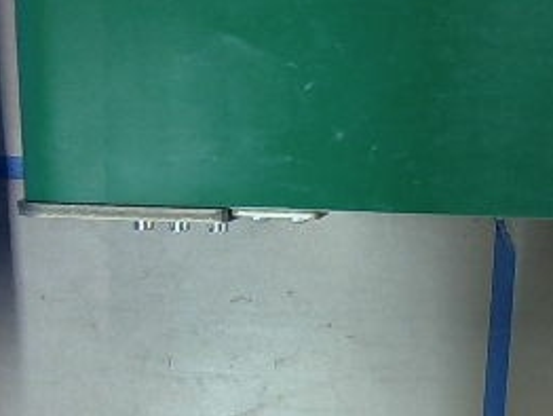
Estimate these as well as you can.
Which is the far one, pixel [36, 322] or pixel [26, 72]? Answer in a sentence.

Measured from the camera, the farther of pixel [36, 322] and pixel [26, 72] is pixel [36, 322].

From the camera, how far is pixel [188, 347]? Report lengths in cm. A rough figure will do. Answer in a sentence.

Seen from the camera, pixel [188, 347] lies at a depth of 46 cm.

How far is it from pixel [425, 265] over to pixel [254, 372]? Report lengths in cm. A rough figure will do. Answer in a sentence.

As the crow flies, pixel [425, 265] to pixel [254, 372] is 9 cm.

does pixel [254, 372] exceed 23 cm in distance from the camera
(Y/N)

Y

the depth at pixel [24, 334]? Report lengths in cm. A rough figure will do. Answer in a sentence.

The distance between the lens and pixel [24, 334] is 47 cm.

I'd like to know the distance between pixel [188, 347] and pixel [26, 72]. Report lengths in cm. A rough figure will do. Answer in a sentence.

From pixel [188, 347] to pixel [26, 72] it is 14 cm.

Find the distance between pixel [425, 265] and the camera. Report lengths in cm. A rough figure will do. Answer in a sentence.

In this image, the depth of pixel [425, 265] is roughly 44 cm.

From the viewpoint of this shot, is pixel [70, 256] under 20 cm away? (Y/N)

N

